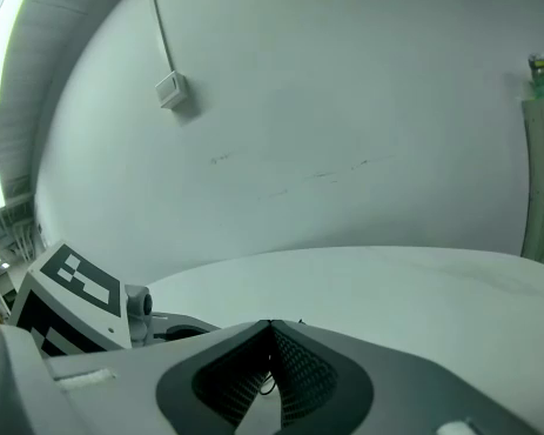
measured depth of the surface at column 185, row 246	0.63 metres
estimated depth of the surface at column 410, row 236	0.40 metres
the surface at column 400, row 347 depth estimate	0.14 metres
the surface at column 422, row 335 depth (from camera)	0.14 metres
